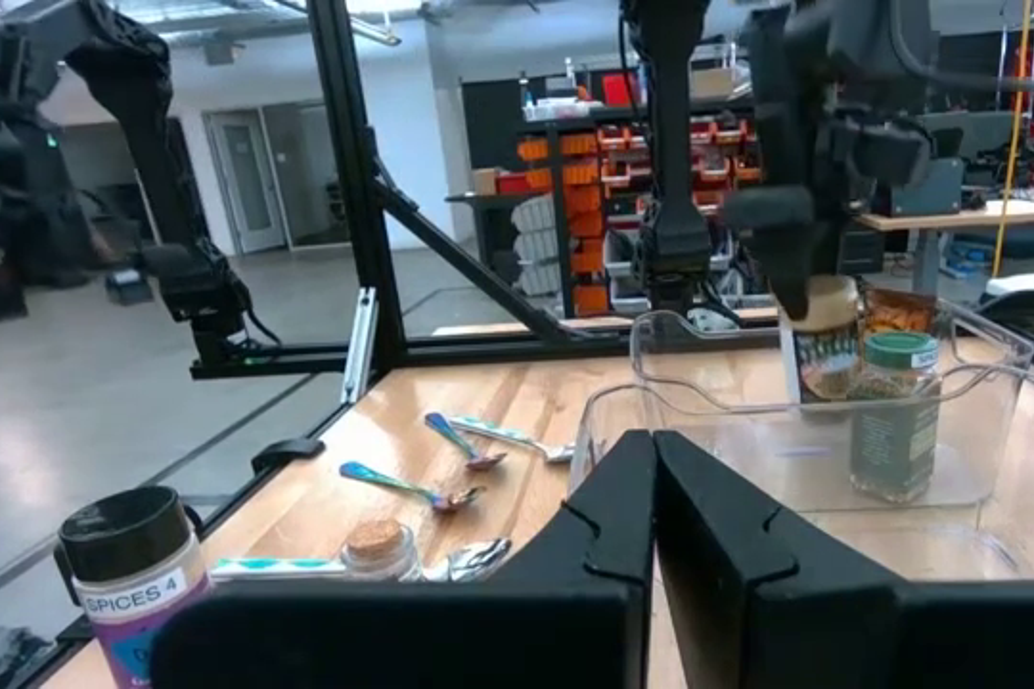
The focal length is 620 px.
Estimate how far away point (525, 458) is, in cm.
53.1
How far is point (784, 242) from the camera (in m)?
0.437
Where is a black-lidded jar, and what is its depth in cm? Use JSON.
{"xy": [129, 538], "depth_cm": 26.6}
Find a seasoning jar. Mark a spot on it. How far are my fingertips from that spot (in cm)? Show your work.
Where the fingertips would meet: at (649, 453), depth: about 10.9 cm
Seasoning jar: at (899, 376), depth: about 38.8 cm
Forward = object depth - fingertip depth = 38.8 - 10.9 = 27.9 cm
Right of the fingertips: about 18.4 cm
Down from the fingertips: about -0.1 cm
Straight-line distance = sqrt(forward^2 + right^2 + down^2) = sqrt(27.9^2 + 18.4^2 + (-0.1)^2) = 33.4 cm
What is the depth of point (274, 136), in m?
4.772
